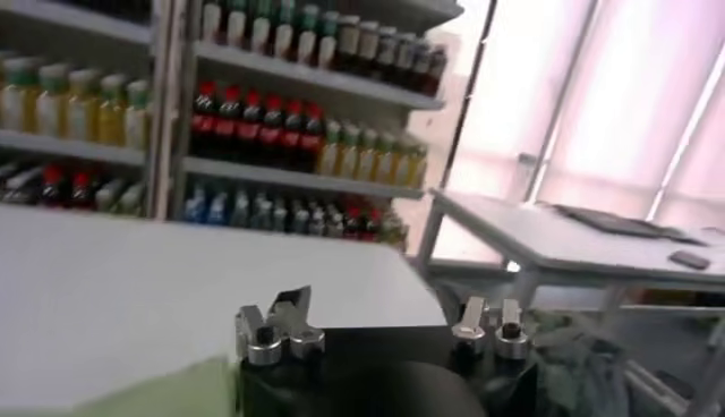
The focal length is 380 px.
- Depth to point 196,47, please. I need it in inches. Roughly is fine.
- ~44 inches.
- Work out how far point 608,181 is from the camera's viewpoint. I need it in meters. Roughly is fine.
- ~2.52 meters.
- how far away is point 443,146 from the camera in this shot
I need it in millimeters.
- ~1872 millimeters.
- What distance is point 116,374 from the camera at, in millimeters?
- ~304 millimeters.
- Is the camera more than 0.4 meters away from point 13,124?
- Yes.
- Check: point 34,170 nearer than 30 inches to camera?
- No.
